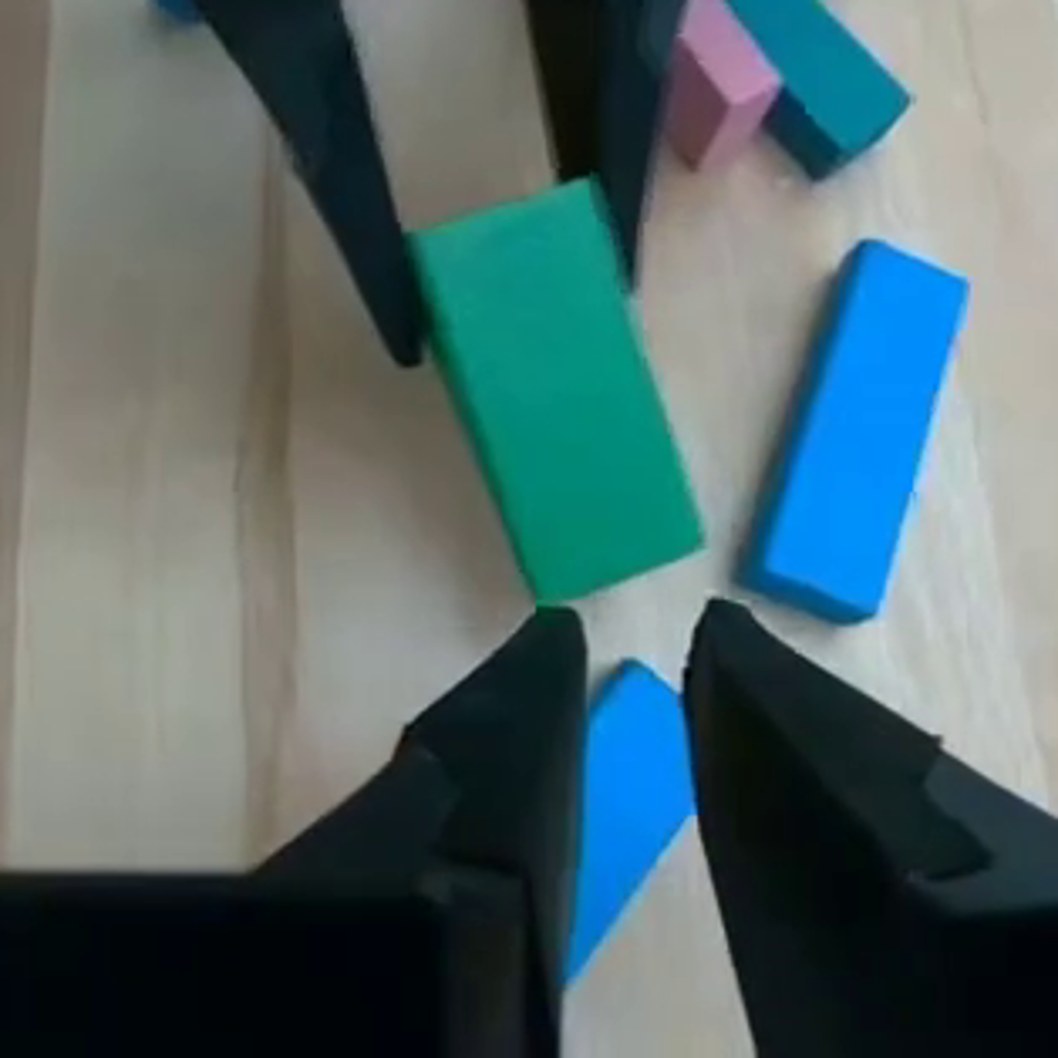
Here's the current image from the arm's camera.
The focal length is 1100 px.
> With a barrier placed midway between the red block at column 726, row 82 and the green block at column 517, row 267, which side of it in the image, left or right, would the arm reach to grab the red block at column 726, row 82?
right
> Sweeping your eyes across the image from left to right, which do you reach first, the green block at column 517, row 267 or the red block at column 726, row 82?
the green block
